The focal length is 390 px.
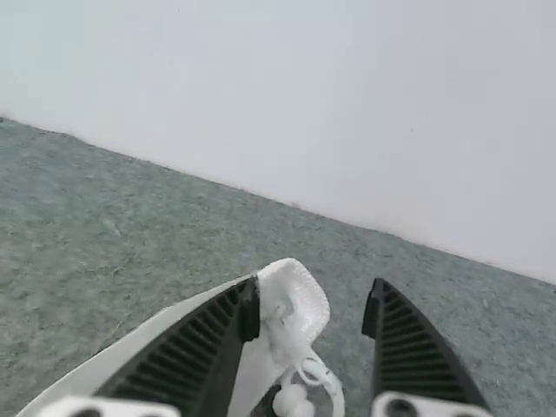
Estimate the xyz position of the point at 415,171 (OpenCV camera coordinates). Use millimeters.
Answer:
(145, -42, 436)

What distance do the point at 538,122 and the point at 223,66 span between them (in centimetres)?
31.2

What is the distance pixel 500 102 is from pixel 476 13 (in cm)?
8.6

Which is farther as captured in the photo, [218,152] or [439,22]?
[218,152]

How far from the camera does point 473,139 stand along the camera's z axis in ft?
1.31

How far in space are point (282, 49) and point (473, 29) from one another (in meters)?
0.17

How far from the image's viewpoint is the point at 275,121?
435 mm

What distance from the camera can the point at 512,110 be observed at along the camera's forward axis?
37.1 cm

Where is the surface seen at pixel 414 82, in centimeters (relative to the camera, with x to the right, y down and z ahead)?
(12.4, -12.1, 37.5)

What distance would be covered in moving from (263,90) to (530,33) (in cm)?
24.5

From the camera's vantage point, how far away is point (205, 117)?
447mm

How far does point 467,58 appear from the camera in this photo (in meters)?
0.35

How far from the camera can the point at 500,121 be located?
0.38 metres

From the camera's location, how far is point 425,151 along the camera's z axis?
0.42 metres

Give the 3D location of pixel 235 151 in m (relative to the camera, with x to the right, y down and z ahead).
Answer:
(-0.059, -0.069, 0.468)

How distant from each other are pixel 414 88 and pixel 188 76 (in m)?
0.23

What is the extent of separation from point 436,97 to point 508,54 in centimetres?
6.7

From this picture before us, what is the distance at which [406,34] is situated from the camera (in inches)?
13.80

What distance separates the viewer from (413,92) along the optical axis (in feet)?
1.25
